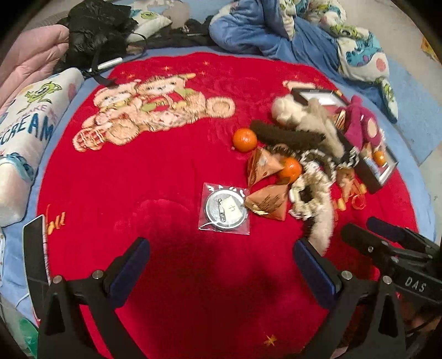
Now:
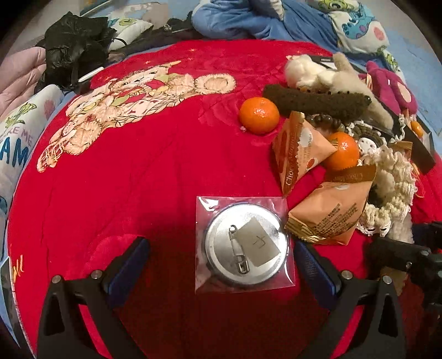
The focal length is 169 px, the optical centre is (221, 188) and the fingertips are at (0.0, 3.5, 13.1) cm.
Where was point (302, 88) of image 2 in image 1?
[279, 121]
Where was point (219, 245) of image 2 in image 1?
[212, 207]
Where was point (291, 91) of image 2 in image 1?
[269, 126]
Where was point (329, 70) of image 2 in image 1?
[304, 109]
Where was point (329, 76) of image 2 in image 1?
[300, 117]
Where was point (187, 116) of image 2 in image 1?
[199, 133]
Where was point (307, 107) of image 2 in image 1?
[276, 138]
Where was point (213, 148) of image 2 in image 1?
[214, 158]
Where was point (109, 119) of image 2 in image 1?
[143, 123]
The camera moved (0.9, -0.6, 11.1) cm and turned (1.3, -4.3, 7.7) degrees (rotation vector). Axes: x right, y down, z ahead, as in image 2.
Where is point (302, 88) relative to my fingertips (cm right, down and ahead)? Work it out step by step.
Same point in image 1: (279, 121)
Lens distortion: too large to triangulate
Depth by eye ≈ 17.6 cm
Right of the camera ≈ 10.6 cm
Down from the camera ≈ -13.2 cm
From the fingertips = (right, down, depth) - fingertips = (10.6, -13.2, 17.6) - (0.0, 3.5, 13.1) = (10.6, -16.7, 4.5) cm
Is that point where the fingertips would close? no
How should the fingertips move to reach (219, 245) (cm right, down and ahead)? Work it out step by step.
Same point in image 1: (212, 207)
Lens distortion: too large to triangulate
Depth by eye ≈ 9.7 cm
Right of the camera = (x - centre x) × depth / focal length = (219 - 221) × 9.7 / 169 = -0.1 cm
Down from the camera = (y - centre y) × depth / focal length = (245 - 188) × 9.7 / 169 = 3.3 cm
From the fingertips = (right, down, depth) - fingertips = (-0.1, 3.3, 9.7) - (0.0, 3.5, 13.1) = (-0.1, -0.2, -3.4) cm
Is that point where the fingertips would close? maybe
